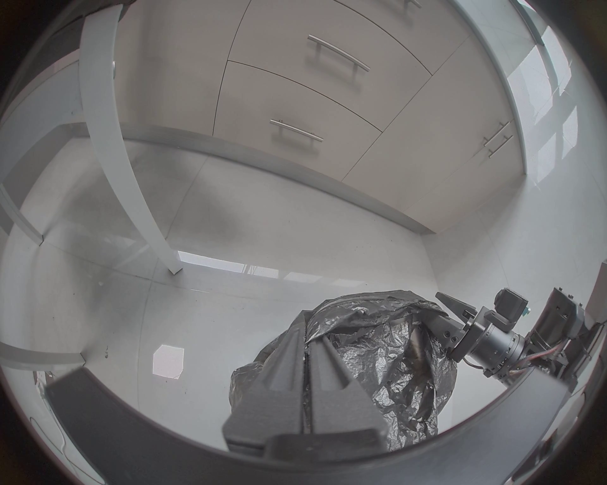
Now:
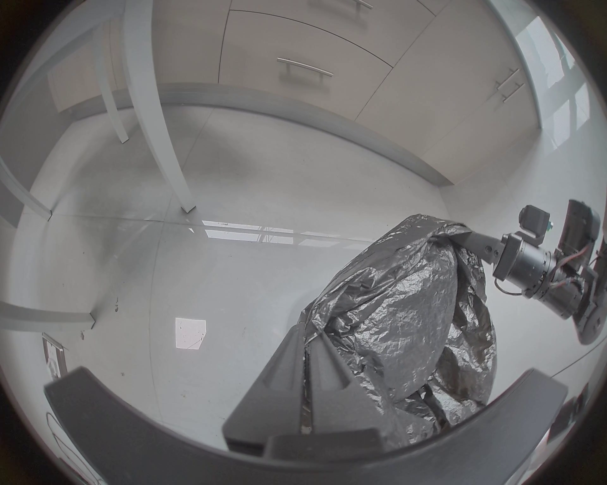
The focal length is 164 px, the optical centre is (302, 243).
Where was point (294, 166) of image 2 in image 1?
[280, 228]
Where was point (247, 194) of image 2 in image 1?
[232, 259]
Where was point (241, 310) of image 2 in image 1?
[222, 371]
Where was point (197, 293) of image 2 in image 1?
[182, 353]
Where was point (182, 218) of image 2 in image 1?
[169, 280]
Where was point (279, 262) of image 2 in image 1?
[259, 327]
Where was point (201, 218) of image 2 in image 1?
[187, 281]
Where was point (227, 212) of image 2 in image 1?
[212, 276]
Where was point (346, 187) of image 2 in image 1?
[329, 248]
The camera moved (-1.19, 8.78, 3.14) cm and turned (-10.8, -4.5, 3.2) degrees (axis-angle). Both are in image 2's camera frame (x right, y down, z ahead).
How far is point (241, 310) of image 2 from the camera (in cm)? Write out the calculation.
Same point in image 1: (222, 371)
Lens distortion: too large to triangulate
Depth by eye ≈ 28.4 cm
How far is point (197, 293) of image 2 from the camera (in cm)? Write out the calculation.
Same point in image 1: (182, 353)
Lens distortion: too large to triangulate
Depth by eye ≈ 26.6 cm
